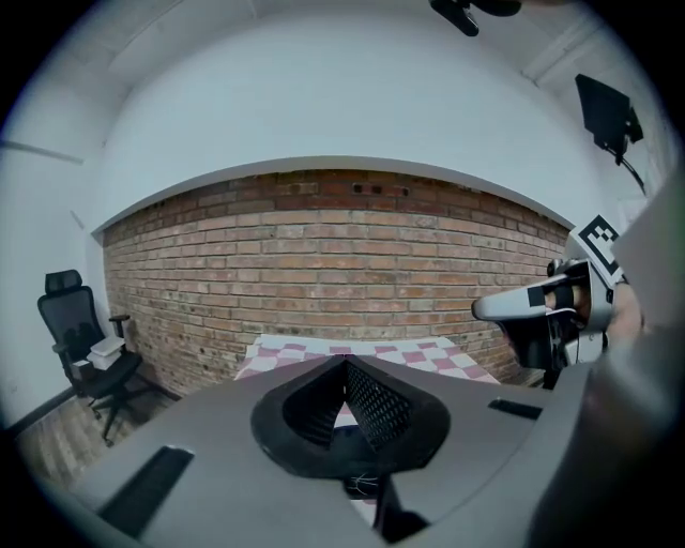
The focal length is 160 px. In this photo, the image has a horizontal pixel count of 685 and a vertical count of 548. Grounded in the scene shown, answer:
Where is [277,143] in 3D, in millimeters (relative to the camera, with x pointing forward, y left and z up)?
(430, 221, 439)

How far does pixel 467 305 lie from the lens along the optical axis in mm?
649

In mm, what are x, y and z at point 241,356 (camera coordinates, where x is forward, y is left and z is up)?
(670, 506, -404)

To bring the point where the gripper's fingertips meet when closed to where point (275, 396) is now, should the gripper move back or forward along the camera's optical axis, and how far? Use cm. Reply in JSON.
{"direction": "back", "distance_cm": 5.2}

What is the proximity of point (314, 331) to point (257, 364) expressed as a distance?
0.258 m

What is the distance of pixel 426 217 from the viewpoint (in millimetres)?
601

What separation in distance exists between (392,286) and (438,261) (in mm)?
227

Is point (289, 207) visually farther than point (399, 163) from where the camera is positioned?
Yes

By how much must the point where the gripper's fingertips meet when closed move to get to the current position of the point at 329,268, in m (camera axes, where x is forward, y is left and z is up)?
(0.512, 0.066, 0.081)

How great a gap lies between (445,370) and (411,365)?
0.378 ft

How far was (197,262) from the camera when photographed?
2.001 feet

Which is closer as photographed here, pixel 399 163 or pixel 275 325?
pixel 399 163

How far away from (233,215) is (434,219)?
0.842 meters

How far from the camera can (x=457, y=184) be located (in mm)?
580

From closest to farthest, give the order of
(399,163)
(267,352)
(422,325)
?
1. (399,163)
2. (267,352)
3. (422,325)

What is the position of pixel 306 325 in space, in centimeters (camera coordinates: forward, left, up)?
(64.9, 15.6, -21.2)

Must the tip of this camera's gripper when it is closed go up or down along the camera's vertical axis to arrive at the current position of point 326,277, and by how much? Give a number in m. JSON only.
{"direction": "up", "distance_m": 0.043}

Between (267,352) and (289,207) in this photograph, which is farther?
(289,207)

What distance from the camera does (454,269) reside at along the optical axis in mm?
628

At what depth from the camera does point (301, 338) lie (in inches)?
25.58

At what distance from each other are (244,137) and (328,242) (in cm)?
51.0

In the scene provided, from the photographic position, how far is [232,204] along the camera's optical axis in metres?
0.582

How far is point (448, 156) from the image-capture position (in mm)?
438

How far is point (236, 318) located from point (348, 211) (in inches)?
26.57

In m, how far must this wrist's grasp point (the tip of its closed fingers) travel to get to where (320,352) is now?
0.520

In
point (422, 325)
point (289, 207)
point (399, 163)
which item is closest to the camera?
point (399, 163)

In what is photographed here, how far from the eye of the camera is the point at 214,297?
0.631m
